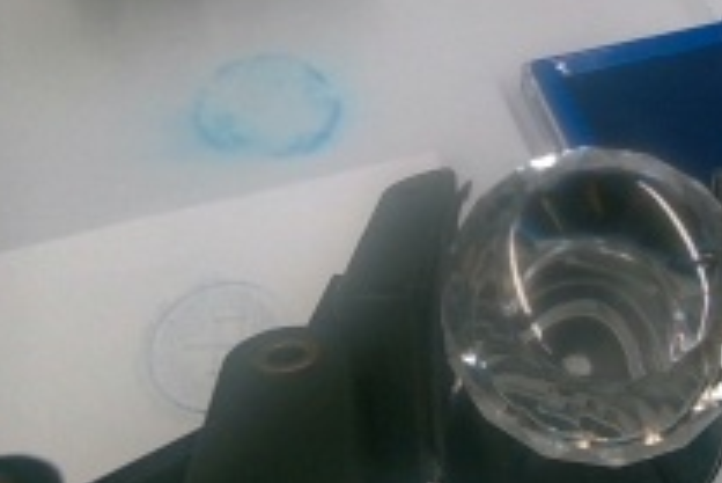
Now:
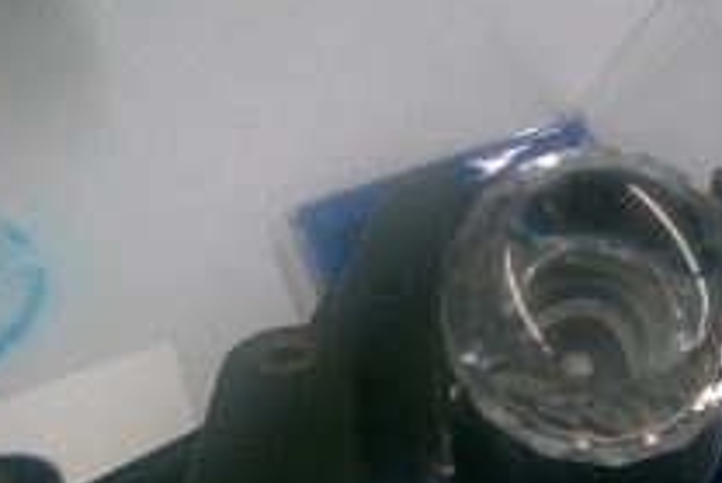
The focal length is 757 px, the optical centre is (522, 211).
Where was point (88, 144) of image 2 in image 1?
[364, 20]
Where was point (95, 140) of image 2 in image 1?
[368, 18]
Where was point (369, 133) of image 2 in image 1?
[570, 28]
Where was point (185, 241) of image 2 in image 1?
[439, 88]
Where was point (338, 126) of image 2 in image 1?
[546, 21]
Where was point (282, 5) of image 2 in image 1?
out of view
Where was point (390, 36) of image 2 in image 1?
out of view
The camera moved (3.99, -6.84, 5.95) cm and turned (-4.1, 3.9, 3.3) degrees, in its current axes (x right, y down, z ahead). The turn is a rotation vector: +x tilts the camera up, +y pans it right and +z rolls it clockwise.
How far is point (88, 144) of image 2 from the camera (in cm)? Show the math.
Match in image 1: (364, 20)
Lens distortion: small
Without the rotation = (364, 20) rotated by (4.1, -3.9, -3.3) degrees = (293, -31)
Disparity in x = 293 − 88 = 205 px
Pixels from centre = 293 − 522 = -229 px
Depth = (focal length × move right − pixels from centre × move ahead) / disparity = (757 × 3.99 − (-229) × 5.95) / 205 = (3020.43 − (-1362.55)) / 205 = 4382.98 / 205 = 21.4 cm
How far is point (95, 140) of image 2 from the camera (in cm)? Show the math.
Match in image 1: (368, 18)
Lens distortion: small
Without the rotation = (368, 18) rotated by (4.1, -3.9, -3.3) degrees = (297, -34)
Disparity in x = 297 − 95 = 202 px
Pixels from centre = 297 − 522 = -225 px
Depth = (focal length × move right − pixels from centre × move ahead) / disparity = (757 × 3.99 − (-225) × 5.95) / 202 = (3020.43 − (-1338.75)) / 202 = 4359.18 / 202 = 21.6 cm
